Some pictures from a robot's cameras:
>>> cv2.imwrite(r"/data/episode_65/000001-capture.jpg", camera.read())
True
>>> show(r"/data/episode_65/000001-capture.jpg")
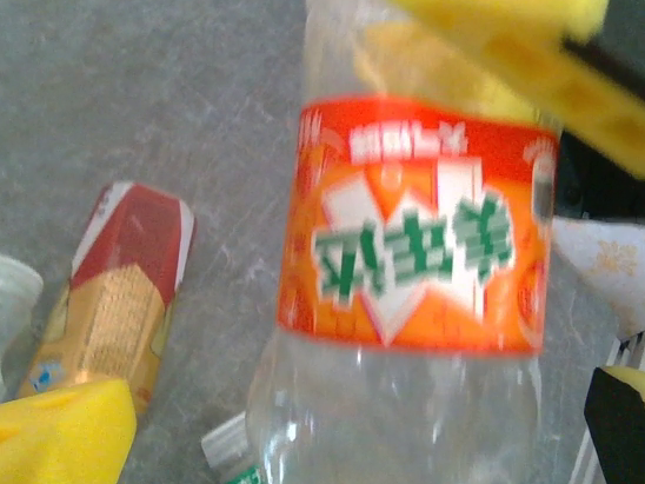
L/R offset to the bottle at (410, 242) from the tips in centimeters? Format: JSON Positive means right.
{"right_cm": 0.8}
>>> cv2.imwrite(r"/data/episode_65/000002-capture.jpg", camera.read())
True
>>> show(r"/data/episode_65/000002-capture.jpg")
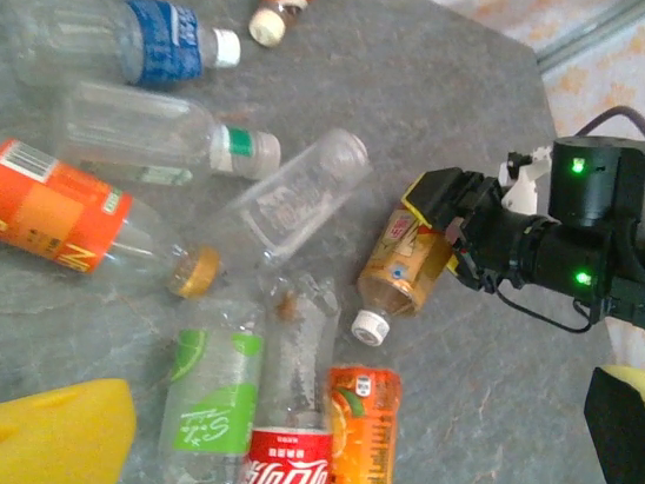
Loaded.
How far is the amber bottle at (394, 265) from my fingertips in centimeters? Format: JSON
{"value_cm": 32.5}
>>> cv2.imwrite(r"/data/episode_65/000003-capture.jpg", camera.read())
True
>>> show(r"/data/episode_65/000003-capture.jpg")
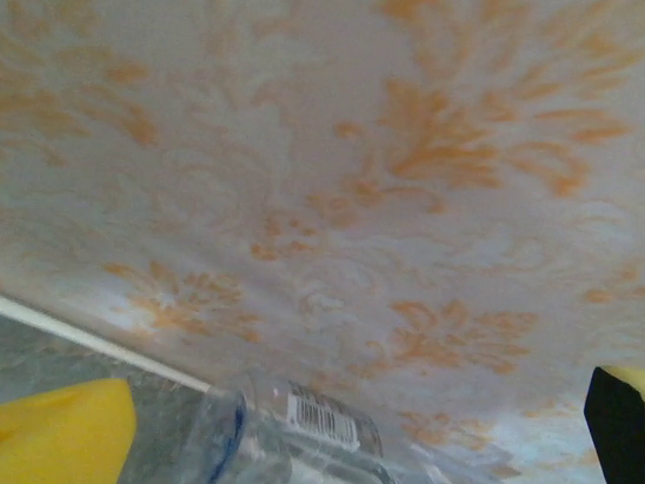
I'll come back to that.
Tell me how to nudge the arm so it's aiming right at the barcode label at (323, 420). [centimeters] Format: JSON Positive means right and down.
{"right_cm": -1.3, "down_cm": 6.9}
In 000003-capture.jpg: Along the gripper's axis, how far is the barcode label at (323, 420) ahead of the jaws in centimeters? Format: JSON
{"value_cm": 5.1}
